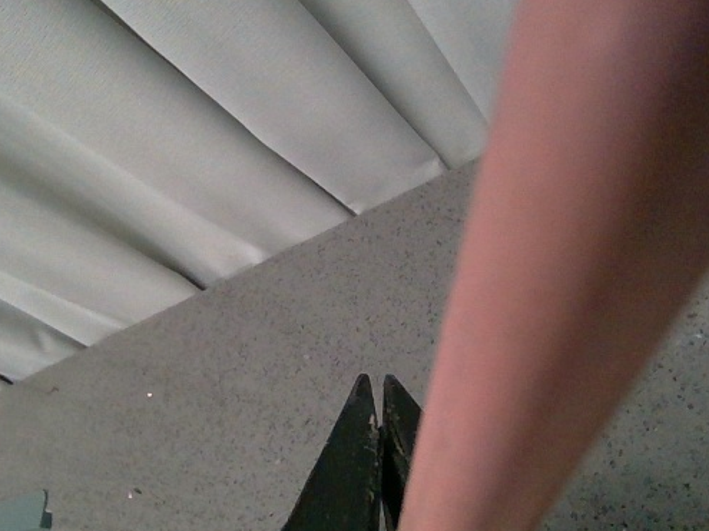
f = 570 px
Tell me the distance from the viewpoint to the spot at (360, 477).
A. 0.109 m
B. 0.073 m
B. 0.073 m

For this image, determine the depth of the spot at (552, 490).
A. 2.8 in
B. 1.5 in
A. 2.8 in

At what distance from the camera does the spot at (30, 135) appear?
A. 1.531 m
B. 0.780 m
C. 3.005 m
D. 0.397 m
D. 0.397 m

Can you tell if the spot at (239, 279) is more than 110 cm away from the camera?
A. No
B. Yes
A. No

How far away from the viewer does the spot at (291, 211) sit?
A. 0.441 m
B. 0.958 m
A. 0.441 m

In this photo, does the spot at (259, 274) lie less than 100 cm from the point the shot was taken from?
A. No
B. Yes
B. Yes

